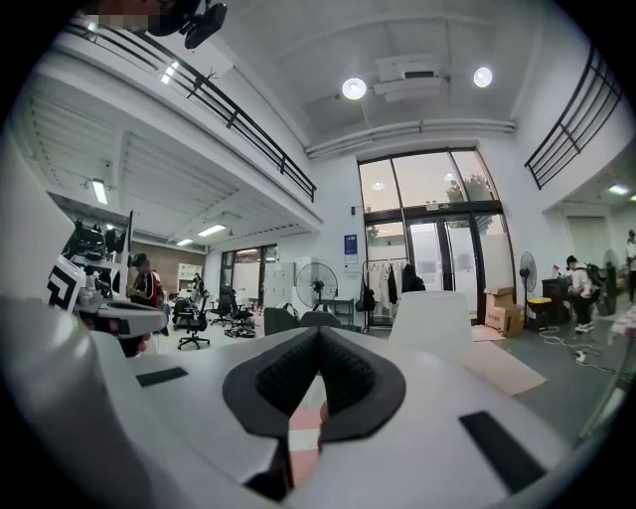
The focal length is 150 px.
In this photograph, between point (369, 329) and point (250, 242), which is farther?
point (250, 242)

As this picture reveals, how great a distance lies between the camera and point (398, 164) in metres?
3.452

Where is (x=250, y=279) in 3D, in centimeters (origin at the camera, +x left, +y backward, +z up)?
(238.7, -480.3, -94.6)

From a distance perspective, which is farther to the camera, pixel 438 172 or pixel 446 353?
pixel 438 172

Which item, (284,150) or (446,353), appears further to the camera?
(284,150)

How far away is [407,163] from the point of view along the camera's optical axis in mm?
3358

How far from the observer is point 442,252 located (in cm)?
273.4

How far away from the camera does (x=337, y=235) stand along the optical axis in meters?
3.531

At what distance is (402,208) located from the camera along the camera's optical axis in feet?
10.474

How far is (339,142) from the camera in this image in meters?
3.522

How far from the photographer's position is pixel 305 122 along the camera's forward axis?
3.566m

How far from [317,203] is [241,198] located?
2119 millimetres

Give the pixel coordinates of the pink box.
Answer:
[303, 419]

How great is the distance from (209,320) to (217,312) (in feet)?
1.508

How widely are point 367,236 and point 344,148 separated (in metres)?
2.455

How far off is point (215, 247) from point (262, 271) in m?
2.746

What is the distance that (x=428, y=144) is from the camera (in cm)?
296.7

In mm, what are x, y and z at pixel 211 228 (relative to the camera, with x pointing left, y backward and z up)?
(2489, -2942, 546)
